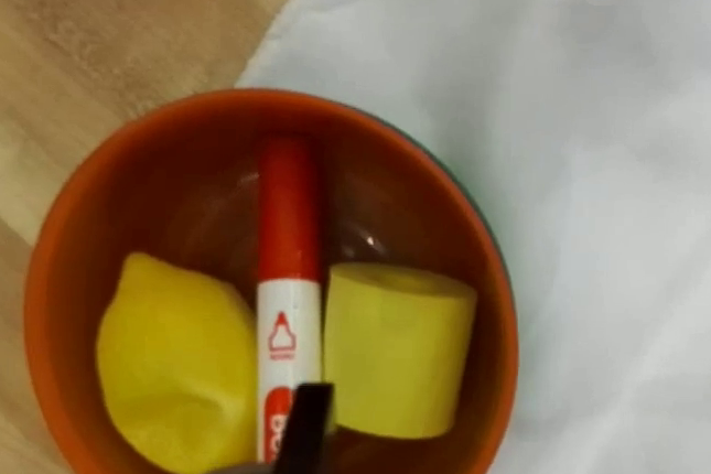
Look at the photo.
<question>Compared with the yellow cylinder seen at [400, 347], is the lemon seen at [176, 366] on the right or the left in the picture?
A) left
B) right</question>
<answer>A</answer>
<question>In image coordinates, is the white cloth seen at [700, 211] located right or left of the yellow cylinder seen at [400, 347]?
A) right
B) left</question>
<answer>A</answer>
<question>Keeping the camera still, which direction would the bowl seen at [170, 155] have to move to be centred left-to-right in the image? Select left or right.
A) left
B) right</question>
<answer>B</answer>
